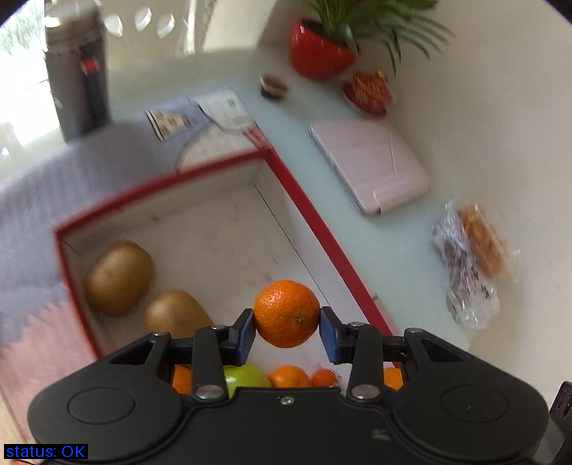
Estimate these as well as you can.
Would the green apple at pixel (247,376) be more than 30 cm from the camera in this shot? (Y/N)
N.
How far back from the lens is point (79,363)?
17.3 cm.
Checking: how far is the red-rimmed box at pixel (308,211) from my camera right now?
25.2 cm.
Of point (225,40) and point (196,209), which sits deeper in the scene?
Point (225,40).
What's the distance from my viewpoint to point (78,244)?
18.8 cm.
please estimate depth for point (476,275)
34.9 cm.
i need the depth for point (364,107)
48.4 cm.
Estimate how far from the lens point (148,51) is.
40.1 cm.
